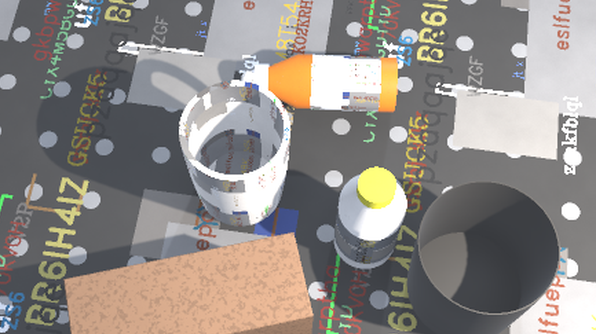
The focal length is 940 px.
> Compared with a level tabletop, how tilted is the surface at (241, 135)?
86°
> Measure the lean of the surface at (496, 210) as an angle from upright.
2°
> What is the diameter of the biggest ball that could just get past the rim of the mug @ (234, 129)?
8.0 centimetres
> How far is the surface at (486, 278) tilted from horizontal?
0°
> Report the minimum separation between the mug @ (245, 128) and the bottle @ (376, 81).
1.6 centimetres
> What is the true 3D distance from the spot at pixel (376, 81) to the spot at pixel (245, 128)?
12.6 centimetres
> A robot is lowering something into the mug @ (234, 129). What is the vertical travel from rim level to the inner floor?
11.5 centimetres
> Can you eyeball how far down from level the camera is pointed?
66°
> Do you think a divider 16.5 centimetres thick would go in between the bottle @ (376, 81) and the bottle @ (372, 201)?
no
